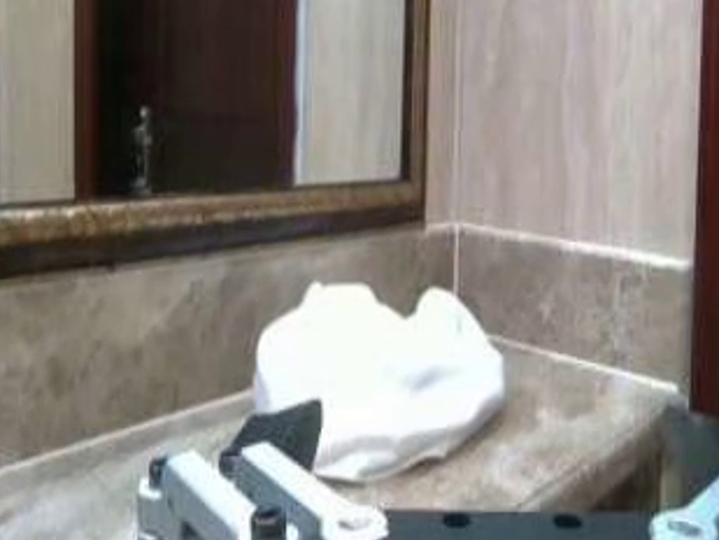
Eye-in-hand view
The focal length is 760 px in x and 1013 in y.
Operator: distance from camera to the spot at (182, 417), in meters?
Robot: 0.842 m.
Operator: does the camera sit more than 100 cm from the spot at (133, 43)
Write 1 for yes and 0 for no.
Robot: 1
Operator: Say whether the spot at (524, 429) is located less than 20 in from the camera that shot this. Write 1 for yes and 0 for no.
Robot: 0
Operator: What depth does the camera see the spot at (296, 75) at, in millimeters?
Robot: 1368 mm.
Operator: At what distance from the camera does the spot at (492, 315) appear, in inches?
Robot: 43.2 in.
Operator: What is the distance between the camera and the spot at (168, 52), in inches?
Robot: 67.4 in.
